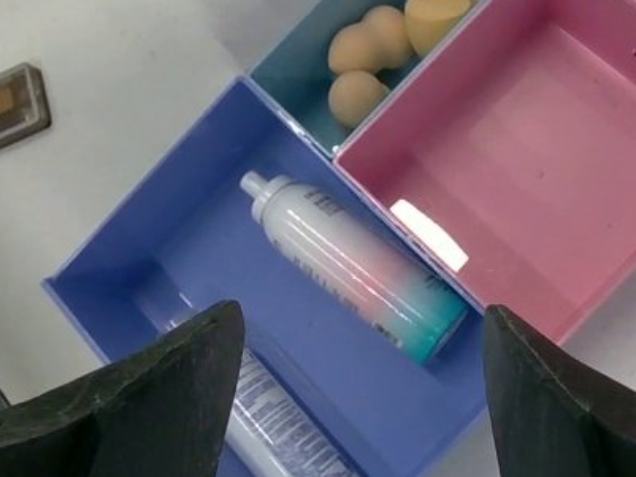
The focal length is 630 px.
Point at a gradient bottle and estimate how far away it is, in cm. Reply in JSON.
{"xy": [395, 295], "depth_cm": 33.7}
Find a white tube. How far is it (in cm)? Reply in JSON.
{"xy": [272, 435], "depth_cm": 34.2}
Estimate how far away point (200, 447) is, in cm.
11.7
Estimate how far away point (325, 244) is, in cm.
35.1
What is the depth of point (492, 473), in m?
0.358
